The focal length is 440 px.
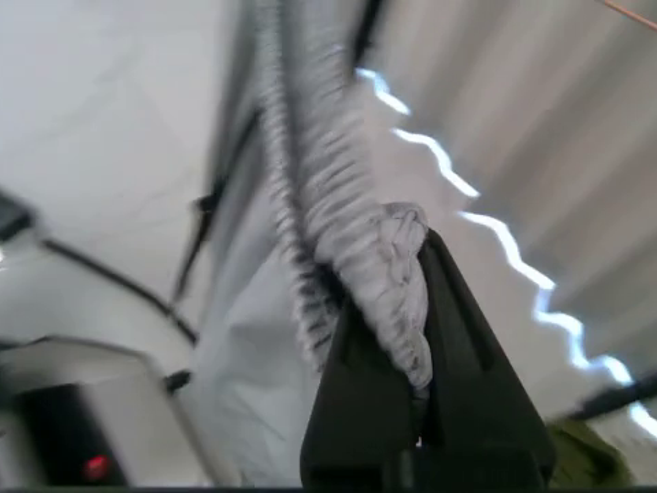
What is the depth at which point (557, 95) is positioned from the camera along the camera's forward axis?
113.4 centimetres

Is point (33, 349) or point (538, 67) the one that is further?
point (538, 67)

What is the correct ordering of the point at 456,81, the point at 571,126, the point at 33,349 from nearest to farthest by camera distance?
the point at 33,349 → the point at 571,126 → the point at 456,81

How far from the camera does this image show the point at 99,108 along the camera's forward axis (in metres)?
1.330

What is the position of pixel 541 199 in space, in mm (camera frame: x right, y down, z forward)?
(645, -143, 1279)

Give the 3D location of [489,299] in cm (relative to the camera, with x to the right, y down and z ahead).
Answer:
(49.3, 16.1, 130.7)

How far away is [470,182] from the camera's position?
4.829 feet

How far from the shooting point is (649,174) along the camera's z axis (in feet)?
3.359

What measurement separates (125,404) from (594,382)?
1235mm

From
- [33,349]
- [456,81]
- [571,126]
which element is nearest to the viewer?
[33,349]

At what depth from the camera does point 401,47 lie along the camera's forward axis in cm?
152.1

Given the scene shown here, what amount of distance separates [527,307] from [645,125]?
0.604 m

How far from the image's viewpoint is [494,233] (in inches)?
57.52

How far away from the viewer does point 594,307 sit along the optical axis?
1226 mm

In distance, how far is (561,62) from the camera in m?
1.103

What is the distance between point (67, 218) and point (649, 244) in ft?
4.750

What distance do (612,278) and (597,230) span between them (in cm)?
13.9

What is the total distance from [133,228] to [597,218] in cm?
123.8

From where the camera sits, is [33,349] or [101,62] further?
[101,62]

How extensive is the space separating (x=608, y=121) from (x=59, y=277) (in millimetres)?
1368

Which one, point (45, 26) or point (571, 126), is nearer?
point (571, 126)

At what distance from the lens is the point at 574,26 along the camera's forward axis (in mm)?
1054

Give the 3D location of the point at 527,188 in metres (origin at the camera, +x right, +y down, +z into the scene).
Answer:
(0.618, -0.181, 1.312)
